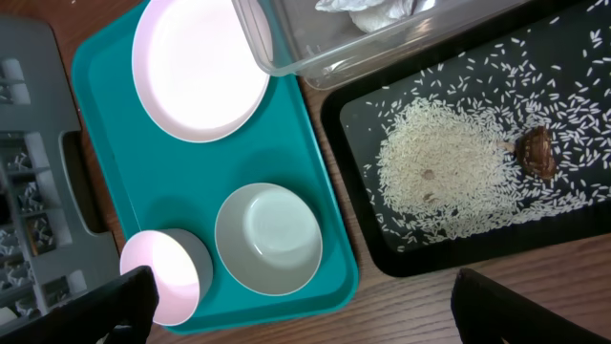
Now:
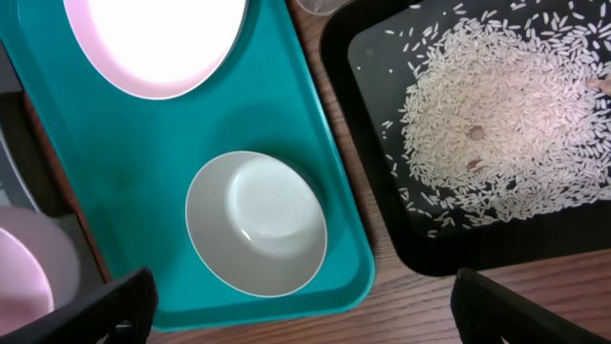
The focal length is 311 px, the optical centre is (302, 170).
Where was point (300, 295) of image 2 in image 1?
[298, 300]
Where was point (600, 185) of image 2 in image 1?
[513, 213]
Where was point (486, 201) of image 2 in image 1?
[438, 224]
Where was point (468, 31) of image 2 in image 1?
[421, 105]
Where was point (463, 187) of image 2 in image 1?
[422, 214]
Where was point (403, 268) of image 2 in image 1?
[379, 277]
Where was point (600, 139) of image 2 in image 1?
[509, 181]
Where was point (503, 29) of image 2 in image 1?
[443, 106]
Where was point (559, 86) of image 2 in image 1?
[480, 145]
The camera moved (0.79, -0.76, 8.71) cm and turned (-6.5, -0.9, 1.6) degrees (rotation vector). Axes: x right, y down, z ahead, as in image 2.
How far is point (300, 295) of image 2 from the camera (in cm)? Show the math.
Same point in image 1: (298, 300)
Lens distortion: small
Without the rotation = (298, 300) rotated by (6.5, 0.9, -1.6) degrees = (306, 260)
Parallax in y = 260 - 295 = -35 px
Pixels from centre = 260 - 170 = 90 px
Depth = (focal length × move down - pixels from centre × move ahead) / parallax = (311 × (-0.76) - 90 × 8.71) / (-35) = (-236.36 - 783.9) / (-35) = -1020.26 / (-35) = 29.2 cm
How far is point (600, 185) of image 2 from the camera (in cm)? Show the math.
Same point in image 1: (513, 213)
Lens distortion: small
Without the rotation = (513, 213) rotated by (6.5, 0.9, -1.6) degrees = (519, 172)
Parallax in x = 519 - 600 = -81 px
Pixels from centre = 519 - 302 = 217 px
Depth = (focal length × move right - pixels from centre × move ahead) / parallax = (311 × 0.79 - 217 × 8.71) / (-81) = (245.69 - 1890.07) / (-81) = -1644.38 / (-81) = 20.3 cm
